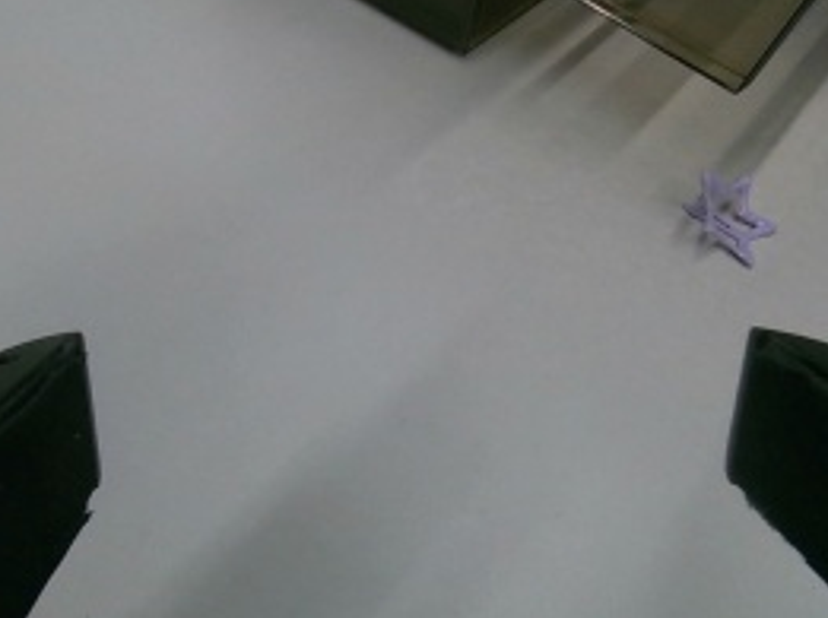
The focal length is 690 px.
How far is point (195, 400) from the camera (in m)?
0.161
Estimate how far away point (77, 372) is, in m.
0.084
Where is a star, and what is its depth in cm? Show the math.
Pixel: (734, 226)
Endpoints: (701, 188), (765, 235)
Size in the image = sqrt((765 - 701)^2 + (235 - 188)^2) = 79 px
Physical size: about 2.2 cm
Distance from the camera = focal length * physical size / size in the image = 690 * 2.2 / 79 = 19.2 cm
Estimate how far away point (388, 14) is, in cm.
24.7
